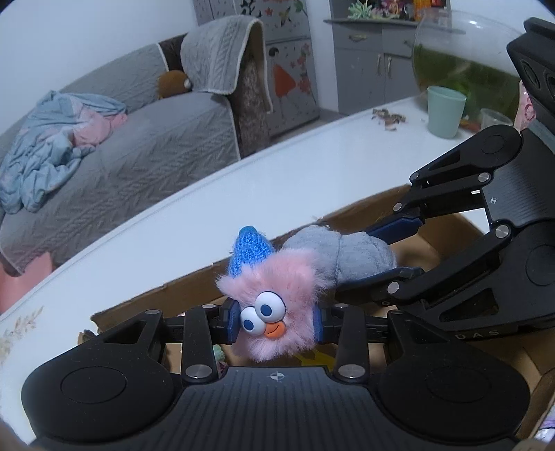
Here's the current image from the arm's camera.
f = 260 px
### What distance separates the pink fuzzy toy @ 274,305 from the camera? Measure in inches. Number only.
4.9

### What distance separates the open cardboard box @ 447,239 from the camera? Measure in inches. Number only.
7.8

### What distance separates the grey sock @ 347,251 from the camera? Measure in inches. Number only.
5.7

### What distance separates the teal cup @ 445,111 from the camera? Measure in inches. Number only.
13.4

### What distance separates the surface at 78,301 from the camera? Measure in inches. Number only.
9.3

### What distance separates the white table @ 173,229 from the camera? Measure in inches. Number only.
11.8

